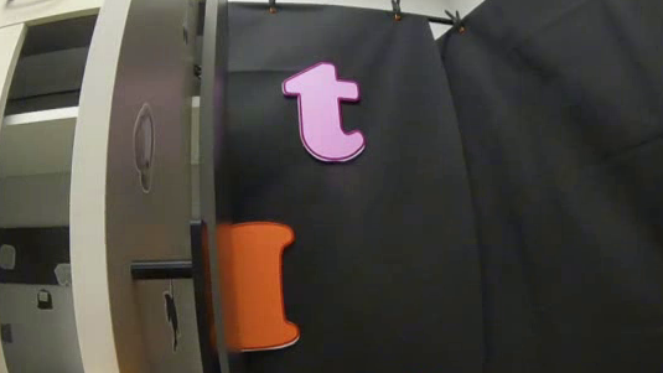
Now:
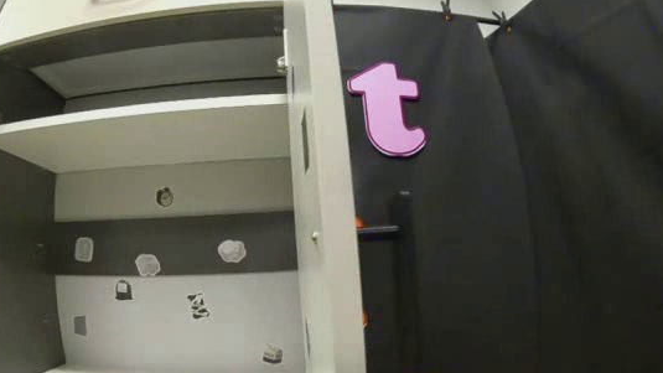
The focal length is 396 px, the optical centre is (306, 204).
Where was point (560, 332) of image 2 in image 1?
[509, 346]
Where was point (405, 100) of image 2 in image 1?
[344, 103]
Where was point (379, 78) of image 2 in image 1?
[317, 80]
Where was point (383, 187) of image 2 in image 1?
[318, 195]
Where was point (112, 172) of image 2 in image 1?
[34, 179]
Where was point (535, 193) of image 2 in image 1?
[483, 200]
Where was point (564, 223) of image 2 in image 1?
[513, 232]
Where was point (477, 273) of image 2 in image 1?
[417, 284]
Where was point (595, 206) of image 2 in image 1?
[546, 214]
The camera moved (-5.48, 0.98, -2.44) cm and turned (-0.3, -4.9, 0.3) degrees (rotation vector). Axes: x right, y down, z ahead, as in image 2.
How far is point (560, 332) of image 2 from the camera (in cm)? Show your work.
Same point in image 1: (509, 346)
Lens distortion: too large to triangulate
Depth ≈ 52.5 cm
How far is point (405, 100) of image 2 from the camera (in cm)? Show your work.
Same point in image 1: (344, 103)
Lens distortion: too large to triangulate
Depth ≈ 63.8 cm
